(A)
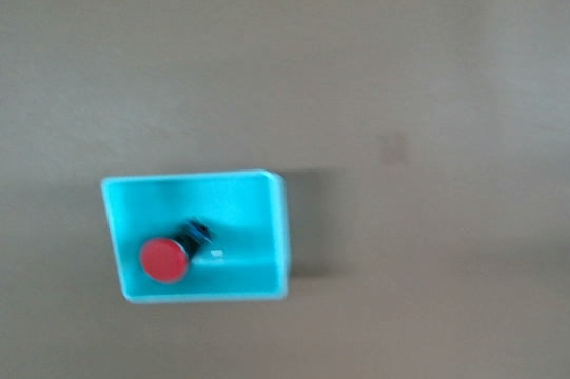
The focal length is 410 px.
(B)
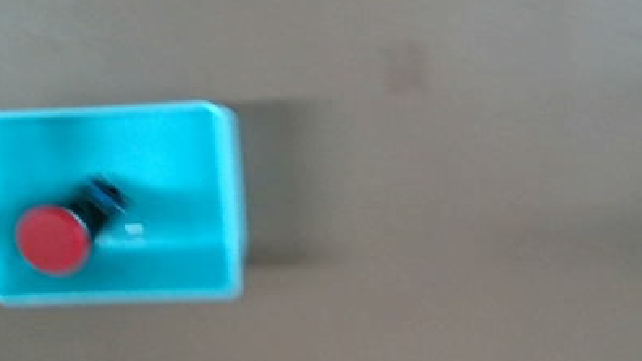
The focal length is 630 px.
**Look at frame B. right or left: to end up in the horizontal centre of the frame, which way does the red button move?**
right

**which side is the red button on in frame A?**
left

